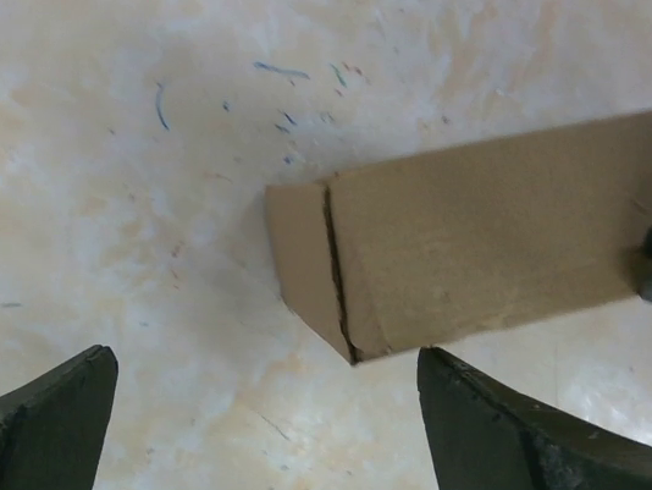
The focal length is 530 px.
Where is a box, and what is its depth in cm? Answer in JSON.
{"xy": [452, 243], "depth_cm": 13.2}
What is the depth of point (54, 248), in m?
0.22
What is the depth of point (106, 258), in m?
0.22
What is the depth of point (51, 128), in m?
0.22
